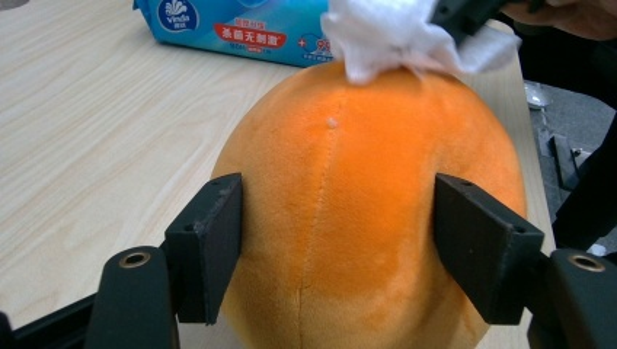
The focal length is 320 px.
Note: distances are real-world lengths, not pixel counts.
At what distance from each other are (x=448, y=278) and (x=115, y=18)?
373 millimetres

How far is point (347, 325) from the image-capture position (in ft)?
0.251

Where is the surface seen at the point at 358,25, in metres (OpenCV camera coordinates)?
(0.016, -0.047, 0.098)

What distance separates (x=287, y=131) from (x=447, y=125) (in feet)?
0.154

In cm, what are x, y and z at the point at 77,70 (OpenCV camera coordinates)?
(-18.7, -8.5, 25.4)

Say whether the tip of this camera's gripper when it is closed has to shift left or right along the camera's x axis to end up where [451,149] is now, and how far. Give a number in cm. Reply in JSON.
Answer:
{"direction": "right", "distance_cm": 3.2}

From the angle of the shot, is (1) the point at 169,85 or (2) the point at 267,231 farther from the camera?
(1) the point at 169,85

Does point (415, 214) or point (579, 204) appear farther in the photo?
point (579, 204)

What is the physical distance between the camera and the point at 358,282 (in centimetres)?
7.8

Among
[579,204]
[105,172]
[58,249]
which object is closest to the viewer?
[58,249]

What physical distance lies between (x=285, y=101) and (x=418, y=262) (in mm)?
60

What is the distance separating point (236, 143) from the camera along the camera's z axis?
0.108 meters

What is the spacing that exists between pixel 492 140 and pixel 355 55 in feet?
0.167

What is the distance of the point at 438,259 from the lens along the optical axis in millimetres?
87

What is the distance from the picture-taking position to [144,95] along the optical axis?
241 millimetres

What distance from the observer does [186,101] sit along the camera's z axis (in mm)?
240

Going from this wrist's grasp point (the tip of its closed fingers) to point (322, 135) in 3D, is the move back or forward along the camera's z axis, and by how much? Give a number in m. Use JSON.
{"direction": "back", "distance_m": 0.028}

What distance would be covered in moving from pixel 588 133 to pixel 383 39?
5.586 feet

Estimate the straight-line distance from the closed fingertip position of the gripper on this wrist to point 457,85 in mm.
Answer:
60

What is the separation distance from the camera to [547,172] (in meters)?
1.163

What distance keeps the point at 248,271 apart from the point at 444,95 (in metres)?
0.079

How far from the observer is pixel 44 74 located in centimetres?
24.7

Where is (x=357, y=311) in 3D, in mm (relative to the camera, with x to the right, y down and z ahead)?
(12, 33, 77)

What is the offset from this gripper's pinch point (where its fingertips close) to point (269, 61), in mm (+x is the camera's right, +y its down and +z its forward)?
(-44, -108, 167)

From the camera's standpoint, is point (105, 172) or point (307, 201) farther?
point (105, 172)

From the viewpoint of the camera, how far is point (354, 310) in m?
0.077

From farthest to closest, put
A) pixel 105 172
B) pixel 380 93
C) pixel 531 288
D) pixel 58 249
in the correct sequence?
pixel 105 172 > pixel 58 249 > pixel 380 93 > pixel 531 288
